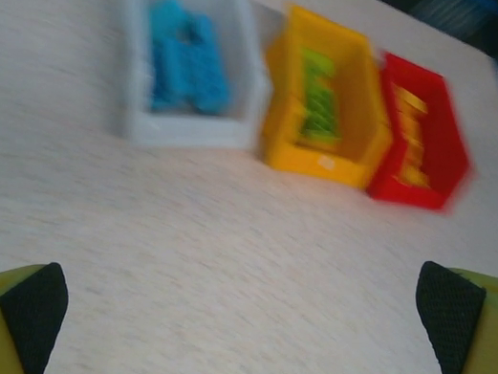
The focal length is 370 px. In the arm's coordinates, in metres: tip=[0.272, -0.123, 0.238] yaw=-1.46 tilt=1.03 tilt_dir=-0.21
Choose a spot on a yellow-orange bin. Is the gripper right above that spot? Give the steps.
Yellow-orange bin: pixel (348, 160)
Where the gripper would land: (102, 321)
Gap right in the picture: about 0.221 m
Gap up in the picture: about 0.163 m
Picture right, in the arm's axes = (cos(yaw), sin(yaw)) = (cos(-1.46), sin(-1.46)) = (0.111, -0.994)
Picture up, in the arm's axes = (-sin(yaw), cos(yaw)) = (0.994, 0.111)
Move = gap right * picture right + gap up * picture up = 0.221 * (0.111, -0.994) + 0.163 * (0.994, 0.111) = (0.187, -0.202) m
New position = tip + move = (0.272, -0.123) + (0.187, -0.202) = (0.459, -0.325) m
Distance to move = sqrt(0.187^2 + (-0.202)^2) = 0.275 m
Lined up (within 0.02 m)? 0.275 >= 0.02, so no
